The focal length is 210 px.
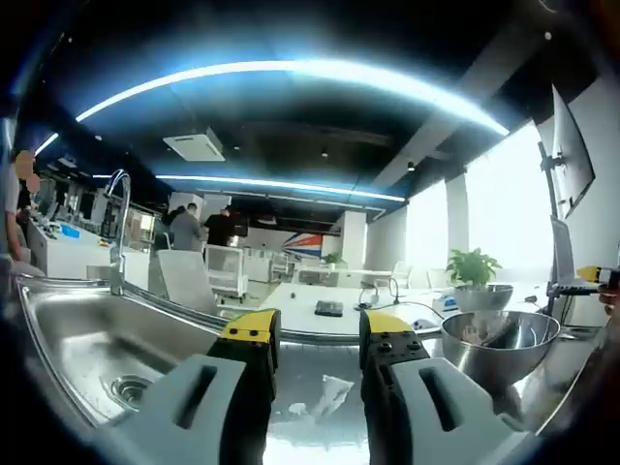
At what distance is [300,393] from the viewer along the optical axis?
18.4 cm

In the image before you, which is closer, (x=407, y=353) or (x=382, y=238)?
(x=407, y=353)

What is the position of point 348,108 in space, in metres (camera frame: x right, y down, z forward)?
(0.439, -1.567, 2.493)

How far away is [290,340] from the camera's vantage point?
0.360m

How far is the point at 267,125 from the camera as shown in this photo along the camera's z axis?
287.9 cm

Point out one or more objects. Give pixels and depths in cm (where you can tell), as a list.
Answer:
- crumpled white scrap (325, 396): 18.0 cm
- sink (68, 339)
- wet steel counter (319, 425)
- steel bowl (498, 339)

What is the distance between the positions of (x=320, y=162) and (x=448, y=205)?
2.719m

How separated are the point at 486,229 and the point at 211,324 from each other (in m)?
3.509

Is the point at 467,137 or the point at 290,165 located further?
the point at 290,165

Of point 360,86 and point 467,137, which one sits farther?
point 467,137

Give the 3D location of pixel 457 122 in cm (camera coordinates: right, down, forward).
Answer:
(199.5, -140.0, 212.8)

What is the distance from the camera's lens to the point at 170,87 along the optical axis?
69.19 inches

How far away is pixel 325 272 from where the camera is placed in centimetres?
400.2

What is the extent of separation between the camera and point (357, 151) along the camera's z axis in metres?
3.530

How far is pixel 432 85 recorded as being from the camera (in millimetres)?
1738

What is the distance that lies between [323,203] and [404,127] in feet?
11.973

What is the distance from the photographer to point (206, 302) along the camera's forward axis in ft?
3.114

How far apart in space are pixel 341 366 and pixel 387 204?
229.21 inches
